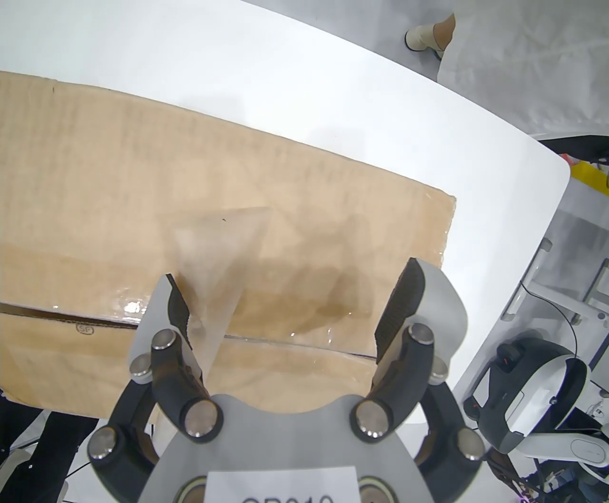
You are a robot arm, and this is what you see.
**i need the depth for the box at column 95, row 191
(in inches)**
4.5 inches.

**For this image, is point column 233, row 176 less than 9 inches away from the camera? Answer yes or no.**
Yes.

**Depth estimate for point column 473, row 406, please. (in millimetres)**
1354 millimetres.

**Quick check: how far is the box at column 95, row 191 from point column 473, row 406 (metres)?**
1.984 metres.

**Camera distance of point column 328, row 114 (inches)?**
11.0 inches.

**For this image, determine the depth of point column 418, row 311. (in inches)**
3.3 inches.

